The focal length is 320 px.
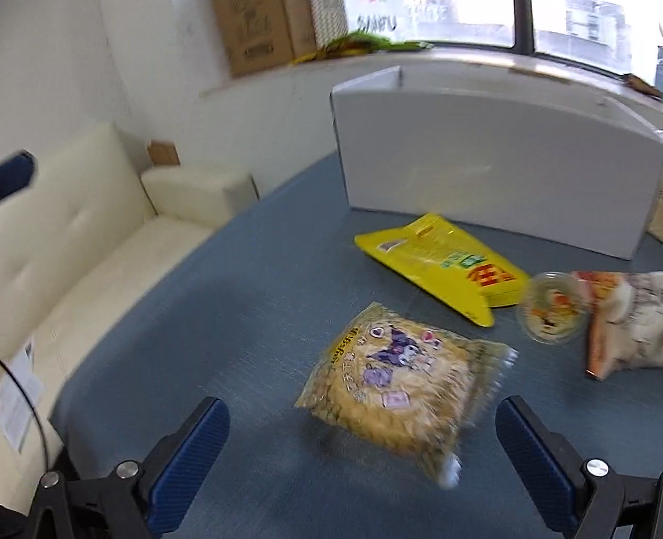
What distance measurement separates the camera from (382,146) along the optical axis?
25.9 cm

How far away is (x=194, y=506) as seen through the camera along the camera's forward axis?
0.13 m

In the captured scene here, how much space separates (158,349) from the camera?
223mm

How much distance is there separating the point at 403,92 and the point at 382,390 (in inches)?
8.29

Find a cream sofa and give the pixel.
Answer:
(50, 259)

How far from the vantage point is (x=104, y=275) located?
2.890ft

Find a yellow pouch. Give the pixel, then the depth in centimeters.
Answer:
[444, 264], 19.6 centimeters

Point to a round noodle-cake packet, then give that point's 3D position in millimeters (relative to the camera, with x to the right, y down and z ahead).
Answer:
(407,385), at (37, 56, 146)

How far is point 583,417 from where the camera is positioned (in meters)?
0.12

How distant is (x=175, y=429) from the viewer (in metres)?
0.17

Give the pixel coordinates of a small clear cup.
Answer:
(552, 312)

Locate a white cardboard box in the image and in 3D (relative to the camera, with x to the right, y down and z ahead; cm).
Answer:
[496, 169], at (12.7, -8.3, 22.3)

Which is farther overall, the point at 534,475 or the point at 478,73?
the point at 478,73

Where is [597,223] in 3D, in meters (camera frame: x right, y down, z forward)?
(0.217, -0.047, 0.198)

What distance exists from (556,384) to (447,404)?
73 millimetres

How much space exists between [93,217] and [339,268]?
1.13 meters

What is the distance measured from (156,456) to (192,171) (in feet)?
3.39

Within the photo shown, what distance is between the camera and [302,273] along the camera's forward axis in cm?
25.4

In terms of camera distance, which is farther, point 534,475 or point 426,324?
point 426,324

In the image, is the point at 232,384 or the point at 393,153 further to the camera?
the point at 393,153

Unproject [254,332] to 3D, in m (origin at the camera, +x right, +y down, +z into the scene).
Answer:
(-0.054, 0.042, 0.217)

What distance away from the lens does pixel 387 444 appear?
13.1 cm
